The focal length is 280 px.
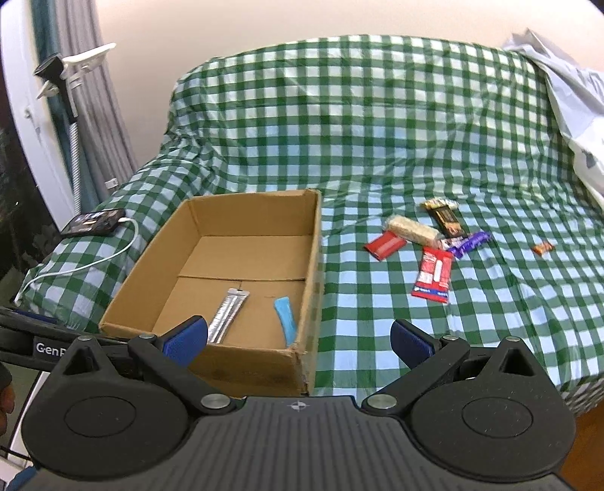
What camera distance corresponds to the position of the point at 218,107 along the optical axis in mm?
715

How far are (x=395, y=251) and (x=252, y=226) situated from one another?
29.2 centimetres

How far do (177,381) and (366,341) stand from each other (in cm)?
35.9

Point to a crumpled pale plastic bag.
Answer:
(573, 113)

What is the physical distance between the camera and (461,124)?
0.629 m

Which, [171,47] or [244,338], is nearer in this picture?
[244,338]

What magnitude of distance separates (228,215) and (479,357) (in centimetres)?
53.6

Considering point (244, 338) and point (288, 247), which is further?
point (288, 247)

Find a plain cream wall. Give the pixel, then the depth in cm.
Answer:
[264, 22], 67.1 cm

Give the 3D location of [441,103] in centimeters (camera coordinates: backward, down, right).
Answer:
(-62.2, -40.7, 38.8)

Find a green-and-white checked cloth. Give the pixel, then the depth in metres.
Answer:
(377, 125), 0.677 metres

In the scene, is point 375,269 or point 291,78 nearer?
point 375,269

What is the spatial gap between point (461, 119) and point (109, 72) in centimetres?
129.0

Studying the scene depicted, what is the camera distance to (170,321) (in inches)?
16.64

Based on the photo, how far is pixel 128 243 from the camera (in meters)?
0.458

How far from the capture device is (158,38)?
710 millimetres

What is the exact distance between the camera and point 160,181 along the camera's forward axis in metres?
0.604

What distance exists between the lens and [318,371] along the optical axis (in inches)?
14.25

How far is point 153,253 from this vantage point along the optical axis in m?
0.433

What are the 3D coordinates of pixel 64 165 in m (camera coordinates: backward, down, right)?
(-0.746, -0.327, -0.877)
